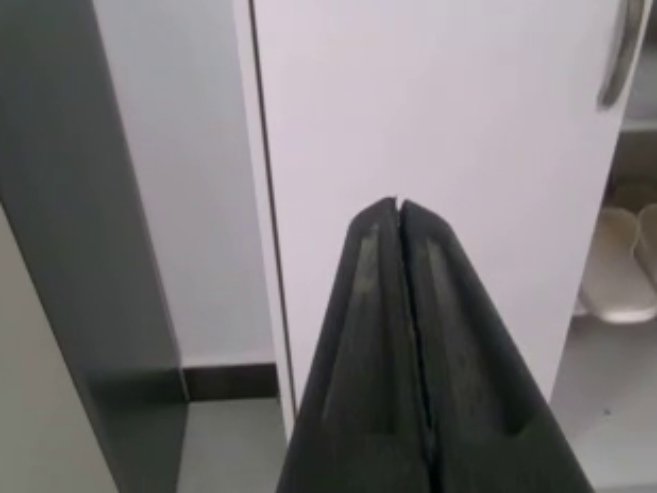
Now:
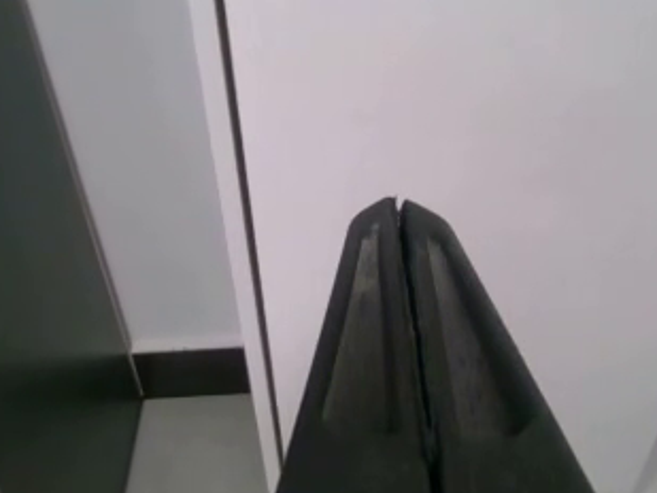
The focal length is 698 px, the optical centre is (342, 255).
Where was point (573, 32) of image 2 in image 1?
[457, 215]
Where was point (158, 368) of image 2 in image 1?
[200, 378]
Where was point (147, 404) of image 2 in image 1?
[192, 406]
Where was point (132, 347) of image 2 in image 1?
[182, 362]
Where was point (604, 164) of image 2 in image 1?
[483, 275]
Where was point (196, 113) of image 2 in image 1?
[238, 203]
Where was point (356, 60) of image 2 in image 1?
[343, 229]
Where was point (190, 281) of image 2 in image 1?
[228, 316]
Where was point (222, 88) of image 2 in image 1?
[273, 242]
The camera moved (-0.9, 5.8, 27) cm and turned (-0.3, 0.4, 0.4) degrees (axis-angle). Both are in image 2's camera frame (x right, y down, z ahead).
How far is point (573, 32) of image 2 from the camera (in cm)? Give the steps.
In image 1: (457, 215)
Lens distortion: small
Without the rotation = (457, 215) rotated by (0.3, -0.4, -0.4) degrees = (452, 211)
Parallax in y = 211 − 32 = 179 px
Pixels from centre = 211 − 255 = -44 px
Depth = (focal length × move down − pixels from centre × move ahead) / parallax = (698 × 5.8 − (-44) × 27) / 179 = (4048.4 − (-1188)) / 179 = 5236.4 / 179 = 29.3 cm
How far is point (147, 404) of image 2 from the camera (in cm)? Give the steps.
In image 1: (192, 406)
Lens distortion: small
Without the rotation = (192, 406) rotated by (0.3, -0.4, -0.4) degrees = (188, 403)
Parallax in x = 188 − 147 = 41 px
Pixels from centre = 188 − 342 = -154 px
Depth = (focal length × move right − pixels from centre × move ahead) / parallax = (698 × (-0.9) − (-154) × 27) / 41 = (-628.2 − (-4158)) / 41 = 3529.8 / 41 = 86.1 cm
